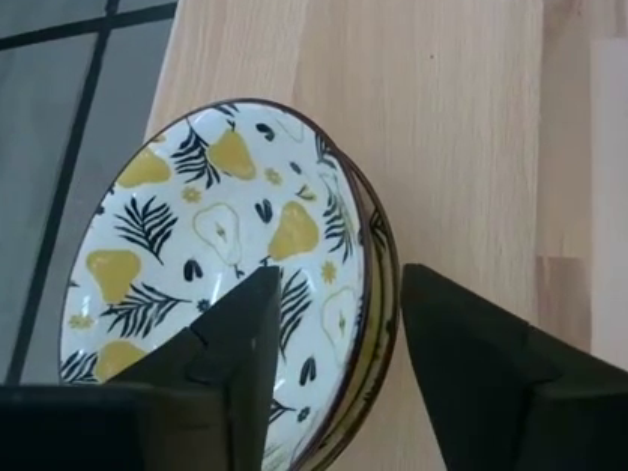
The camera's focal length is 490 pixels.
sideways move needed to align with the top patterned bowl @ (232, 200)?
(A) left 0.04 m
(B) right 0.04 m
(A)
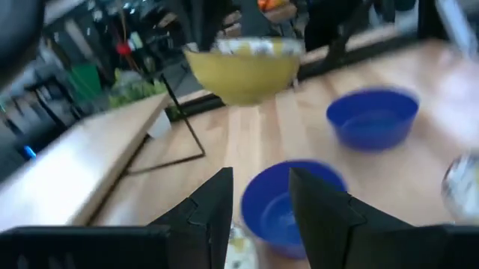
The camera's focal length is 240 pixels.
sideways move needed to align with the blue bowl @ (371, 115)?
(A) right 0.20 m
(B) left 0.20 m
(A)
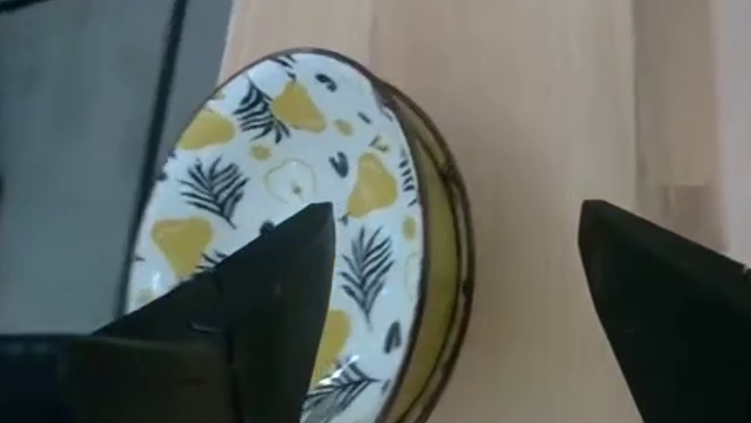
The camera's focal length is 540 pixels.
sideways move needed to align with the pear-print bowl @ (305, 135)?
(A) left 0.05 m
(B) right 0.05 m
(A)
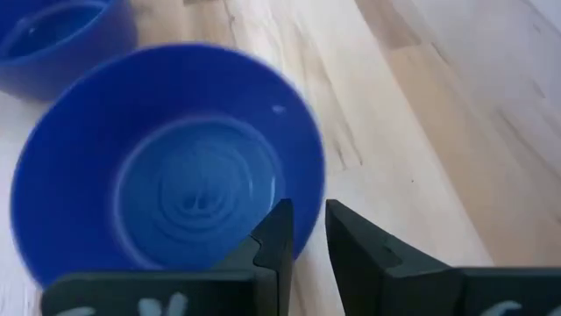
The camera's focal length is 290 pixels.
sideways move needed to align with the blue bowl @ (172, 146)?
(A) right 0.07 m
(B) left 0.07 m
(B)
